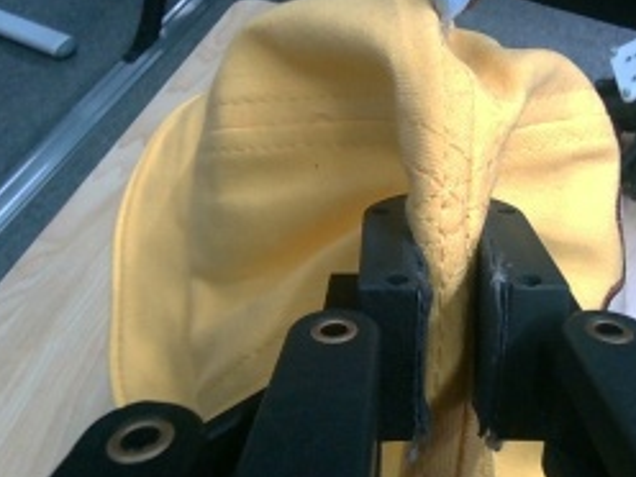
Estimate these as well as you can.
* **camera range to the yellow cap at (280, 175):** 13.6 cm
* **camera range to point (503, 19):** 142.4 cm
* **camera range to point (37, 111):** 146.7 cm
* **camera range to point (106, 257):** 49.2 cm
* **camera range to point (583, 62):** 132.9 cm
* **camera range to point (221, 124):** 13.4 cm
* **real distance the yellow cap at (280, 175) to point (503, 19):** 149.8 cm
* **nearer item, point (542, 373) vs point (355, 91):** point (542, 373)
